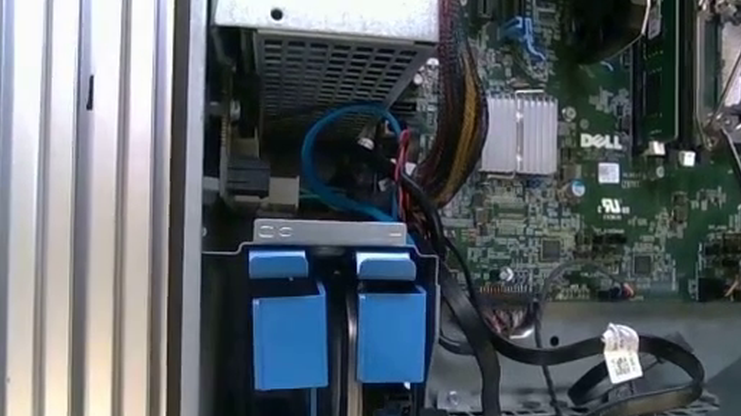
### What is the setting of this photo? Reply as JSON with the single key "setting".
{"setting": "inside an open computer case"}

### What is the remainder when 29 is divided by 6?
The remainder is 5, because 6 times 4 is 24 and 29 minus 24 is 5.

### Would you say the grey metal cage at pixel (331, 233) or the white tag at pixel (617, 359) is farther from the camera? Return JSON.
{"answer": "white tag"}

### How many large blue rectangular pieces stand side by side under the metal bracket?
Two

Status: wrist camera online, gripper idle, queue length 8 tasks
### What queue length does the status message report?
8 tasks

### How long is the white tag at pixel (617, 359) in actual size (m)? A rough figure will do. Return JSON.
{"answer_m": 0.02}

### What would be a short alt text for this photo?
Inside of an open Dell computer

